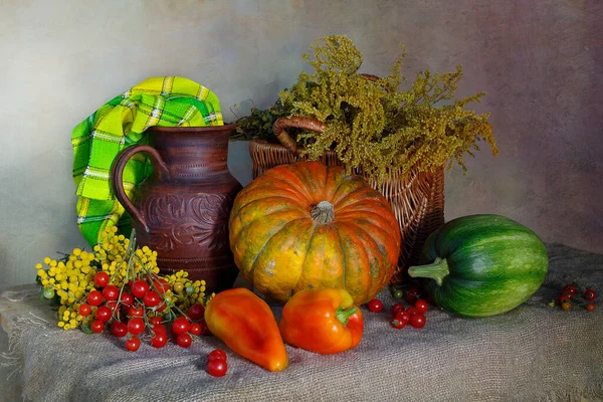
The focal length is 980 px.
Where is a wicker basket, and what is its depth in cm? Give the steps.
Pixel: (398, 188)
Edges: (251, 140), (442, 224)
Size in the image = sqrt((442 - 251)^2 + (224 - 140)^2) = 209 px
Actual size ≈ 32.7 cm
Distance = focal length * actual size / size in the image = 980 * 32.7 / 209 = 153.3 cm
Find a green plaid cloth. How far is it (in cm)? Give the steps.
Pixel: (128, 133)
Edges: (77, 223), (186, 78)
Size in the image = sqrt((186 - 77)^2 + (223 - 78)^2) = 181 px
Actual size ≈ 27.8 cm
Distance = focal length * actual size / size in the image = 980 * 27.8 / 181 = 150.5 cm
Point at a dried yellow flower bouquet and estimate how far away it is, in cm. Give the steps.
Pixel: (376, 114)
Edges: (239, 120), (492, 134)
Size in the image = sqrt((492 - 239)^2 + (134 - 120)^2) = 253 px
Actual size ≈ 37.6 cm
Distance = focal length * actual size / size in the image = 980 * 37.6 / 253 = 145.6 cm
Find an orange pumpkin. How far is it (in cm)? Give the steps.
Pixel: (314, 232)
Edges: (229, 220), (398, 246)
Size in the image = sqrt((398 - 229)^2 + (246 - 220)^2) = 171 px
Actual size ≈ 24.1 cm
Distance = focal length * actual size / size in the image = 980 * 24.1 / 171 = 138.1 cm
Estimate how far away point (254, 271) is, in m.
1.385
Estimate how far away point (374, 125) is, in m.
1.442
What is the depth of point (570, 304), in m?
1.436
